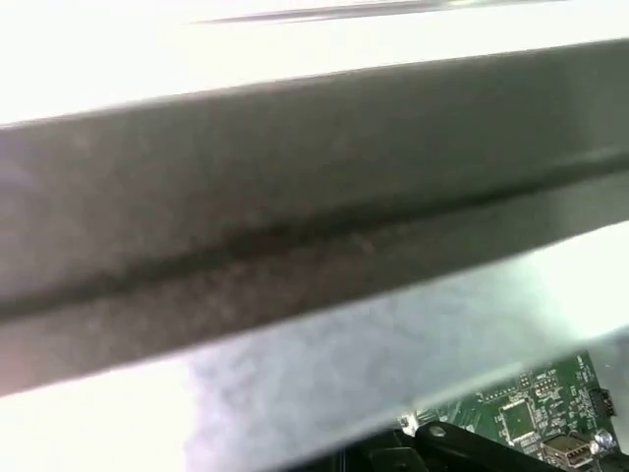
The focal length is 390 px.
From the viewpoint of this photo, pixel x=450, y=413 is 0.174 m away.
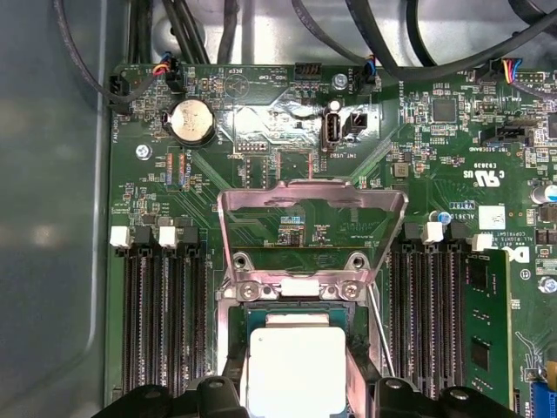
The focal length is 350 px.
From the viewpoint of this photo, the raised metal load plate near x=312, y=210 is 0.166 m away.
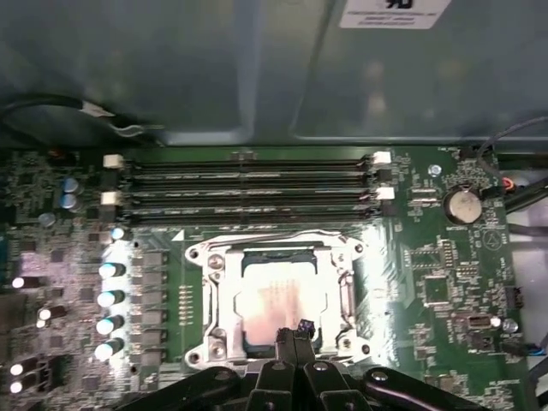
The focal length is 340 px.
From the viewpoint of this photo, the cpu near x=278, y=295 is 0.185 m away.
